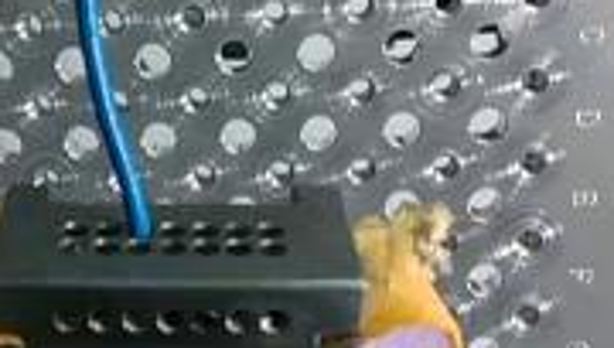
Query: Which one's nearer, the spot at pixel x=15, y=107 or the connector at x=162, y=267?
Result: connector at x=162, y=267
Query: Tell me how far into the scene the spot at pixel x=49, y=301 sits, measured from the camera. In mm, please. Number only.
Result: 109
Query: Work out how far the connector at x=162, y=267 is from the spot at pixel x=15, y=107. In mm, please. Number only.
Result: 155
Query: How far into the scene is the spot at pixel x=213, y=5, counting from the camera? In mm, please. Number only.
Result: 247
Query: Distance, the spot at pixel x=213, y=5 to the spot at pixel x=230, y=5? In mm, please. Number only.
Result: 4
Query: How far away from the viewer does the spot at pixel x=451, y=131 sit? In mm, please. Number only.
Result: 257
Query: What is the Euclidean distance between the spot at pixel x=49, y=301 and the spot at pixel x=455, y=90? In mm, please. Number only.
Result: 164
